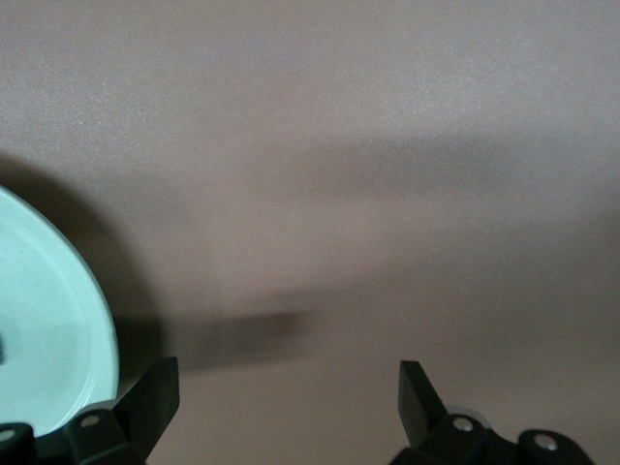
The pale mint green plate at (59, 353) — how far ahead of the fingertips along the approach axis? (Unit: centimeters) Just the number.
3.4
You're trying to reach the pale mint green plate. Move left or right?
left
